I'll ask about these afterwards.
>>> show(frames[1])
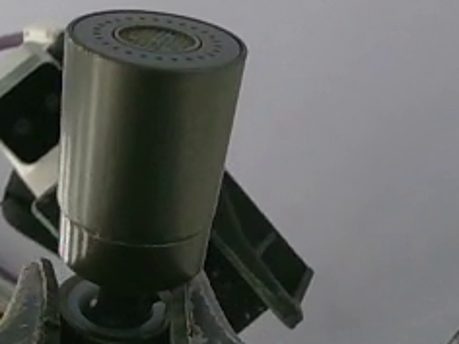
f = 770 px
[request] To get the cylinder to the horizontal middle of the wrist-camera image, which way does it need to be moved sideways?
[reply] right
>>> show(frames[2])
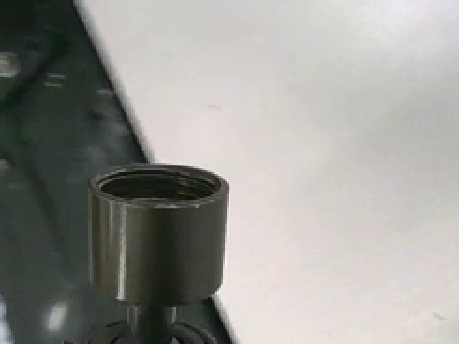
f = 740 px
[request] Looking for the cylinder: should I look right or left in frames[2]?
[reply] left
